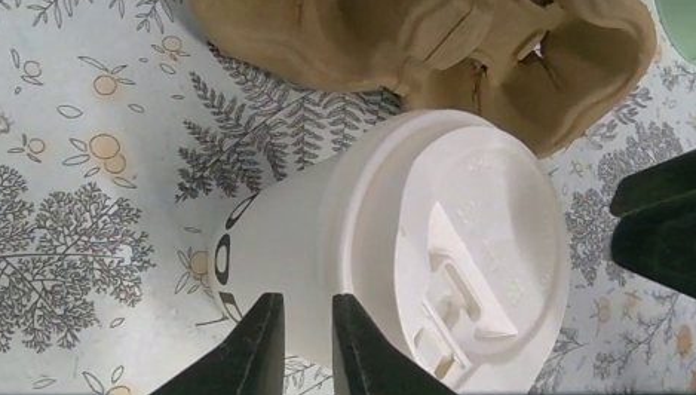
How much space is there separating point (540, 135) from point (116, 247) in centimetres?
22.3

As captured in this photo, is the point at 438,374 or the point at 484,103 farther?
the point at 484,103

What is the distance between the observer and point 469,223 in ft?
0.575

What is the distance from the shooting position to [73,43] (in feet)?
0.787

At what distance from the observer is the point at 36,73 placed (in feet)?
0.759

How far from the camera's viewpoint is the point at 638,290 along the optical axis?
0.428 meters

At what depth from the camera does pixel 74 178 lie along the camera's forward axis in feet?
0.771

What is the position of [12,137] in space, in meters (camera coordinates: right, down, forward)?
(-0.121, -0.022, 0.224)

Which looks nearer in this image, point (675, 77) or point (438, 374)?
point (438, 374)

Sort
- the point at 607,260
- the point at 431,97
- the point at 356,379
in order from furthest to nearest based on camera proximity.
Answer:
the point at 607,260
the point at 431,97
the point at 356,379

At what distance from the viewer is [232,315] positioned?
0.797ft

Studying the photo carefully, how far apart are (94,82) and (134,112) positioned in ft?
0.061

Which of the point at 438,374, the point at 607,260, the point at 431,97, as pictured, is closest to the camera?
the point at 438,374

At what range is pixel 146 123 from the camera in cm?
25.3

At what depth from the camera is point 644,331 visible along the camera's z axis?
428 mm

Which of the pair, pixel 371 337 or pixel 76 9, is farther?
pixel 76 9

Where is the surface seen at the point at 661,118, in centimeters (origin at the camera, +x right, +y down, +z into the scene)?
(22.1, -5.6, 46.2)

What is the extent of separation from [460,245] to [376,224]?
2.7 cm

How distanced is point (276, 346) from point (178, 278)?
145mm

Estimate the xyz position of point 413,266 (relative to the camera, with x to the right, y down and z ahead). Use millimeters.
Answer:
(16, 17, 161)

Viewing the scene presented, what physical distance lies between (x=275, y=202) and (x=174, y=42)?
95 mm

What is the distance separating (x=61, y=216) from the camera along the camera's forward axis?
23.1 cm
